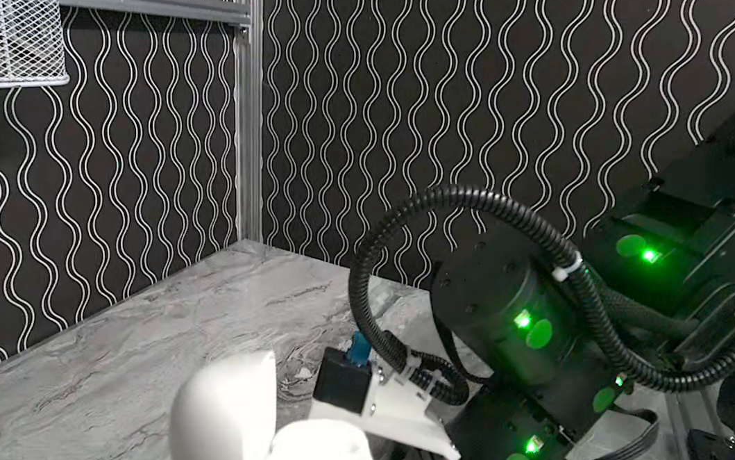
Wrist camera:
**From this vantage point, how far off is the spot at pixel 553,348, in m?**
0.246m

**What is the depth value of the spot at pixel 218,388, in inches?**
3.0in

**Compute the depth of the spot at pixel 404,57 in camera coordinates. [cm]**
76.3cm

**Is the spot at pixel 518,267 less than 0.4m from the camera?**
Yes

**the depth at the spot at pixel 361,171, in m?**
0.852m

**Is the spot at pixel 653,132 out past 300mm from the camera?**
Yes

